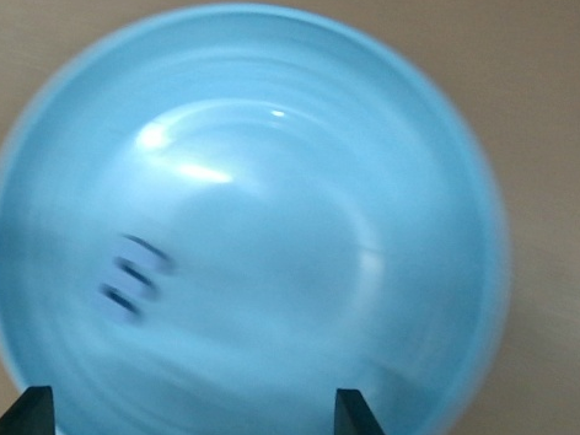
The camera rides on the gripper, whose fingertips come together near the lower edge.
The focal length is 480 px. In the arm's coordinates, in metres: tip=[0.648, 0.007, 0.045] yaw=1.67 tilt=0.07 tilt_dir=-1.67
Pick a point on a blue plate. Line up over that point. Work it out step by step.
Blue plate: pixel (318, 181)
Spot straight below the gripper: (207, 369)
Error right in the picture ≈ 0.048 m
Error up in the picture ≈ 0.081 m
Picture right, in the arm's axes = (cos(yaw), sin(yaw)) = (cos(1.67), sin(1.67)) = (-0.099, 0.995)
Picture up, in the arm's axes = (-sin(yaw), cos(yaw)) = (-0.995, -0.099)
Move = error right × picture right + error up × picture up = 0.048 × (-0.099, 0.995) + 0.081 × (-0.995, -0.099) = (-0.085, 0.040) m
New position = tip + move = (0.648, 0.007) + (-0.085, 0.040) = (0.563, 0.047) m
Distance to move = √((-0.085)² + 0.040²) = 0.094 m
Lined up before moving (within 0.02 m)? 0.094 ≥ 0.02, so no
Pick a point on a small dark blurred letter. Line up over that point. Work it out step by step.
Small dark blurred letter: pixel (134, 279)
Spot straight below the gripper: (207, 369)
Error right in the picture ≈ -0.030 m
Error up in the picture ≈ 0.041 m
Picture right, in the arm's axes = (cos(yaw), sin(yaw)) = (cos(1.67), sin(1.67)) = (-0.099, 0.995)
Picture up, in the arm's axes = (-sin(yaw), cos(yaw)) = (-0.995, -0.099)
Move = error right × picture right + error up × picture up = -0.030 × (-0.099, 0.995) + 0.041 × (-0.995, -0.099) = (-0.038, -0.034) m
New position = tip + move = (0.648, 0.007) + (-0.038, -0.034) = (0.610, -0.027) m
Distance to move = √((-0.038)² + (-0.034)²) = 0.051 m
Lined up before moving (within 0.02 m)? 0.051 ≥ 0.02, so no
